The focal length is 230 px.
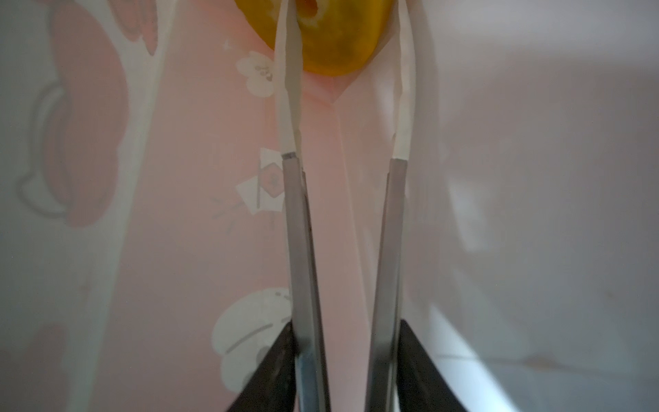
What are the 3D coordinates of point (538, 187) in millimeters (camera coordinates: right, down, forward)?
(74, -4, 89)

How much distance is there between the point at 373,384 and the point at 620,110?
11.4 centimetres

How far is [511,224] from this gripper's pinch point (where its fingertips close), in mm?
82

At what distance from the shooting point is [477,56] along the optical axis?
9.8 centimetres

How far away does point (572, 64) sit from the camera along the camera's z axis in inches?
3.08

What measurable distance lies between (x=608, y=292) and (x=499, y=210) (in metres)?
0.04

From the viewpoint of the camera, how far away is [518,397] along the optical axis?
0.10m

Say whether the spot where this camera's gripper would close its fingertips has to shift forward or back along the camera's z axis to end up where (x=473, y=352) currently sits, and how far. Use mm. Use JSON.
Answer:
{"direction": "forward", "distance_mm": 20}

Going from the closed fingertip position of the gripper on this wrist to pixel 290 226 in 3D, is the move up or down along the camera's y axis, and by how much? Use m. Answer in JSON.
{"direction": "up", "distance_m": 0.040}

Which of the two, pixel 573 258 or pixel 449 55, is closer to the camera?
pixel 573 258

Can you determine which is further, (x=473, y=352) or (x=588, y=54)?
(x=473, y=352)

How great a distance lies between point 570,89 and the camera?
0.260ft

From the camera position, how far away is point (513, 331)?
10.1 centimetres

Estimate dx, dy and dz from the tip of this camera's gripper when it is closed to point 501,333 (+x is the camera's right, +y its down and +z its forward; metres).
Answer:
(0.071, 0.007, 0.010)

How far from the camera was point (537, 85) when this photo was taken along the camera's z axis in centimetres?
8.5

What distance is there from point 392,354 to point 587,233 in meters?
0.08

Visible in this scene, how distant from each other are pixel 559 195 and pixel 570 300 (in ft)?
0.12

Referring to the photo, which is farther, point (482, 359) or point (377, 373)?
point (482, 359)

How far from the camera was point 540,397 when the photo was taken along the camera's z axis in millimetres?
94

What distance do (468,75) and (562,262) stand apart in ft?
0.26

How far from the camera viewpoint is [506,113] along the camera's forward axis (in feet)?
0.30

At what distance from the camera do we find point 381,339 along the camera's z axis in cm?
8.5

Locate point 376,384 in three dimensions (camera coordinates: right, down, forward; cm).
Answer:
(1.1, 6.0, 8.0)

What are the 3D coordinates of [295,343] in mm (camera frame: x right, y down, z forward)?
(-17, 48, 81)

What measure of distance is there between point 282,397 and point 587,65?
0.463ft
